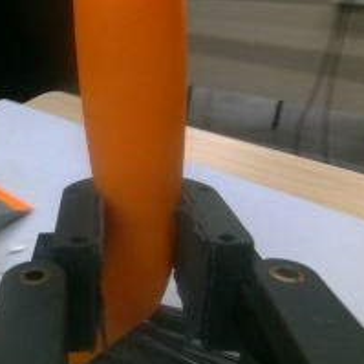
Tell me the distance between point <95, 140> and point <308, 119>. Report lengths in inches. roughly 62.1 inches
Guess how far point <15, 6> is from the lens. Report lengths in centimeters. roughly 79.2 centimeters
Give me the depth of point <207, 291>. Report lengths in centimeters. roughly 8.1 centimeters
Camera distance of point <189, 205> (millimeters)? roughly 94 millimeters
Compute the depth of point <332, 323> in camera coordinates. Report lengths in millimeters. roughly 64 millimeters
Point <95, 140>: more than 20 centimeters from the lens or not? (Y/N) N
